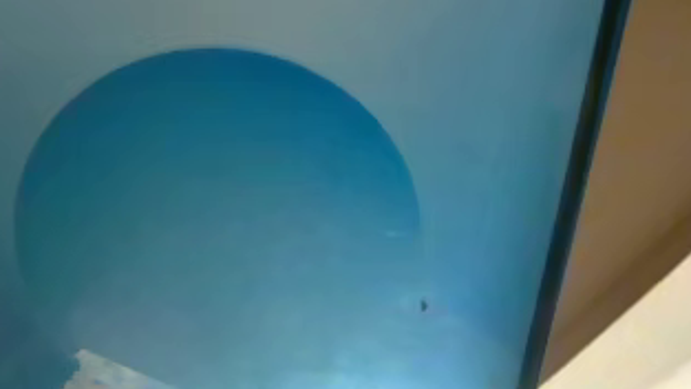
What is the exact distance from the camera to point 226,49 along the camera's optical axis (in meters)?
0.07

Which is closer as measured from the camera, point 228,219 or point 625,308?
point 228,219

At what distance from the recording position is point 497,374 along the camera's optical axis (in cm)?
9.0

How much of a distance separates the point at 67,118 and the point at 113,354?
0.03 m

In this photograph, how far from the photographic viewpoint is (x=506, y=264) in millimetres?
84

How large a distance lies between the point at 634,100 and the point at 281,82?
921 mm

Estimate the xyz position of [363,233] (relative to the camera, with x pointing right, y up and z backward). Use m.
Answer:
(0.002, -0.004, -0.081)

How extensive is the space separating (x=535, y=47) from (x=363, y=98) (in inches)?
0.69

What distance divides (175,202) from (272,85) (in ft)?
0.06

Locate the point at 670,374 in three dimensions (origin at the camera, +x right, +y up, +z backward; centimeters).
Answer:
(137.1, -77.1, -332.3)

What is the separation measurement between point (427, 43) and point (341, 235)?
0.02 m

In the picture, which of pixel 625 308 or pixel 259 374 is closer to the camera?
pixel 259 374

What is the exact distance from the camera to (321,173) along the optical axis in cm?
7.7

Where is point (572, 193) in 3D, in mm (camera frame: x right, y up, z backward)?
(24, 0, -82)

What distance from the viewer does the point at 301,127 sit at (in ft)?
0.25

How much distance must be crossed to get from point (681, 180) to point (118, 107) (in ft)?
3.22

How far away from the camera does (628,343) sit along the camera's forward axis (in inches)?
128.76

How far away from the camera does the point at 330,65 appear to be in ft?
0.24

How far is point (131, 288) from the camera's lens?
8.1 cm

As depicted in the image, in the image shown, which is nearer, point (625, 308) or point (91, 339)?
point (91, 339)

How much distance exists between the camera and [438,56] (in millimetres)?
74
